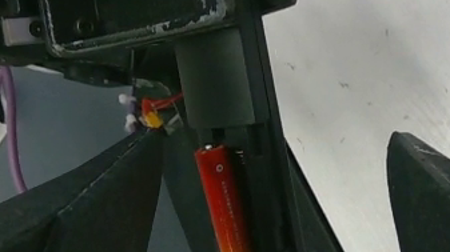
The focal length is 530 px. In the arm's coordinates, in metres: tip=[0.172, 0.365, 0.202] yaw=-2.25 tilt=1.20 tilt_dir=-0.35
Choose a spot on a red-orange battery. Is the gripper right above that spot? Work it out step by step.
Red-orange battery: at (212, 159)
Where the gripper would land: (272, 142)
Error right in the picture: about -0.020 m
Error up in the picture: about -0.004 m
Picture right, in the arm's axes = (cos(yaw), sin(yaw)) = (cos(-2.25), sin(-2.25)) = (-0.628, -0.778)
Picture up, in the arm's axes = (-sin(yaw), cos(yaw)) = (0.778, -0.628)
Move = error right * picture right + error up * picture up = -0.020 * (-0.628, -0.778) + (-0.004) * (0.778, -0.628) = (0.009, 0.018) m
New position = tip + move = (0.172, 0.365) + (0.009, 0.018) = (0.181, 0.383) m
Length of the move = sqrt(0.009^2 + 0.018^2) = 0.02012 m
Lined up (within 0.02 m)? 0.02012 >= 0.02, so no
